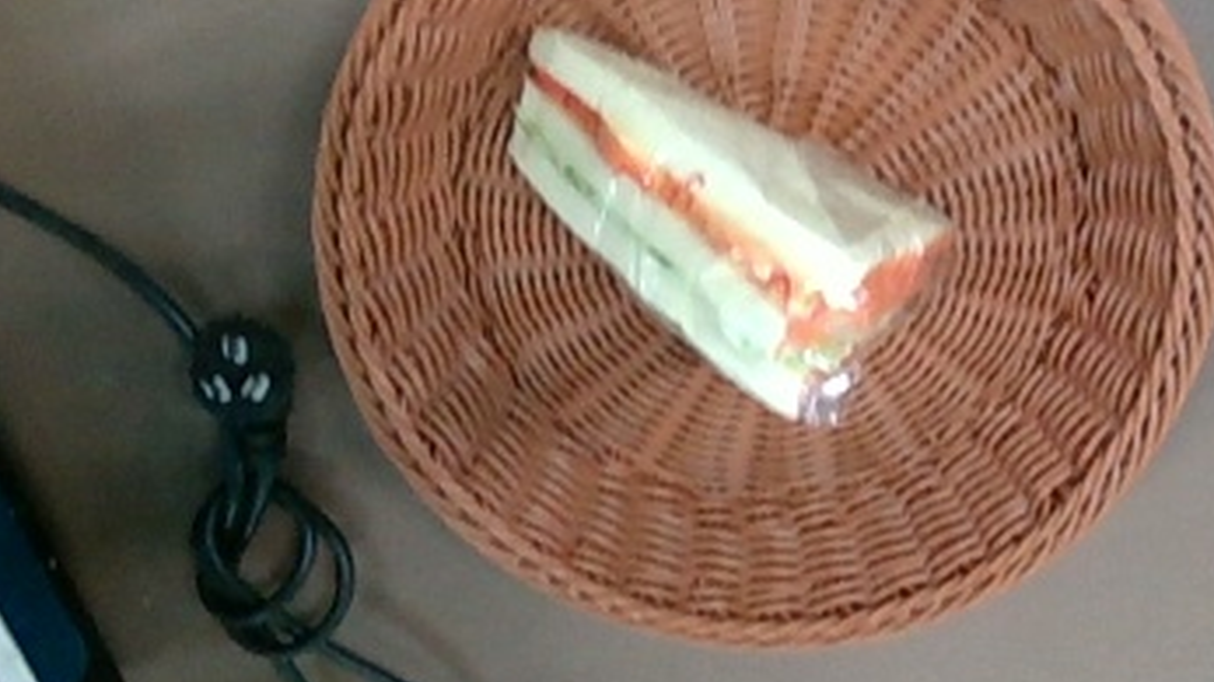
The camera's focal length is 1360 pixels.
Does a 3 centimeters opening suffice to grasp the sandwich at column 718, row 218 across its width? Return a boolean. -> false
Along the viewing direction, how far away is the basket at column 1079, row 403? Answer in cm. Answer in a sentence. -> The basket at column 1079, row 403 appears at a camera distance of 48.3 centimeters.
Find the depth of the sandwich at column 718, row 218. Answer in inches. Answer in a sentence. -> From the lens, the sandwich at column 718, row 218 is about 15.2 inches away.
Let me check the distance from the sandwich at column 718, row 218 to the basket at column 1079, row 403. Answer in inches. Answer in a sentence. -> Going straight from the sandwich at column 718, row 218 to the basket at column 1079, row 403 covers 6.5 inches.
